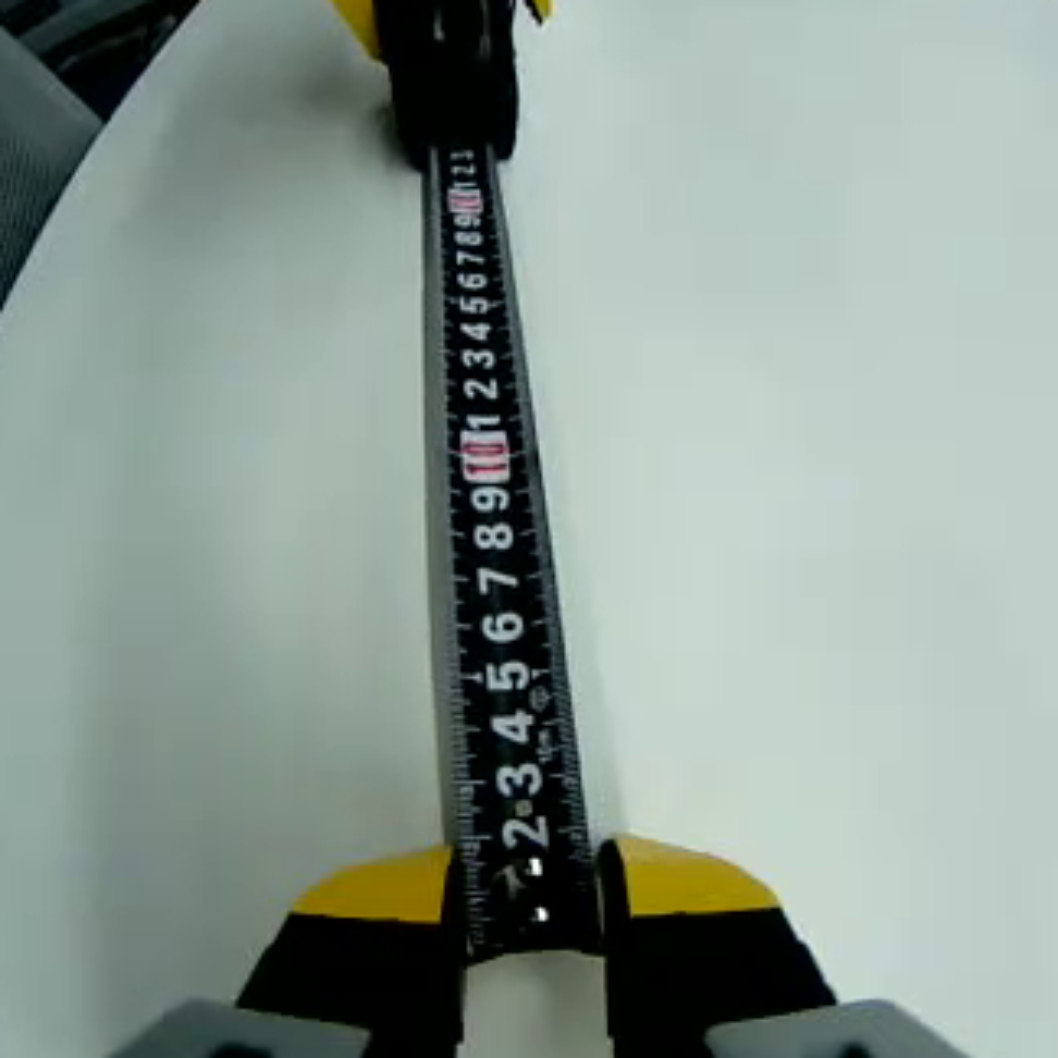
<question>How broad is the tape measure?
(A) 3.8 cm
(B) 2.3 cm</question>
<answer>B</answer>
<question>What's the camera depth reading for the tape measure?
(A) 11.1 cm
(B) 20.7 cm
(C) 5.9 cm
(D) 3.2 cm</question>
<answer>A</answer>
